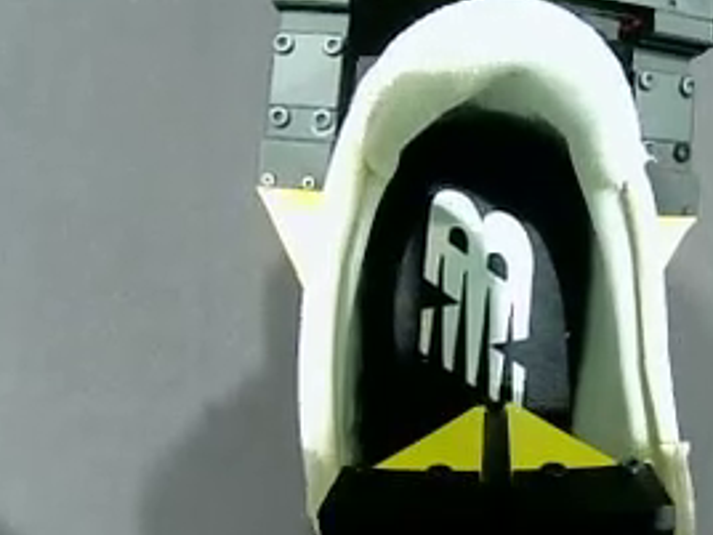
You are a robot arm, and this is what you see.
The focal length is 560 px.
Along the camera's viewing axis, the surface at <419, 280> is 152 mm out.
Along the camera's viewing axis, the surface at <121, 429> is 212 mm out.
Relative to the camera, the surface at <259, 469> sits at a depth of 201 mm.
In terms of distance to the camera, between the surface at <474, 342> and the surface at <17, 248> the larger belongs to the surface at <17, 248>.
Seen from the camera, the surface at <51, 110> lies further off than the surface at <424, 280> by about 73 mm.
